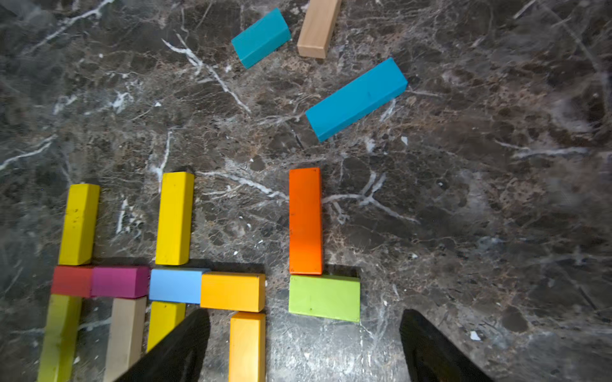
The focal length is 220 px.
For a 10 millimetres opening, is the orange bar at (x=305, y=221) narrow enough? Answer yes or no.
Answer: No.
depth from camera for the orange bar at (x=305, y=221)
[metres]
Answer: Roughly 0.193 metres.
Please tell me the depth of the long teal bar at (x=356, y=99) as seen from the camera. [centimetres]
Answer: Roughly 19.8 centimetres.
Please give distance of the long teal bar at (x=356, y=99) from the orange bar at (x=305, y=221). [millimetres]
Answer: Roughly 114 millimetres.
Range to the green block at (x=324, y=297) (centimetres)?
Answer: Roughly 18.0 centimetres.
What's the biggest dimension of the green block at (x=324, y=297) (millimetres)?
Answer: Roughly 60 millimetres.
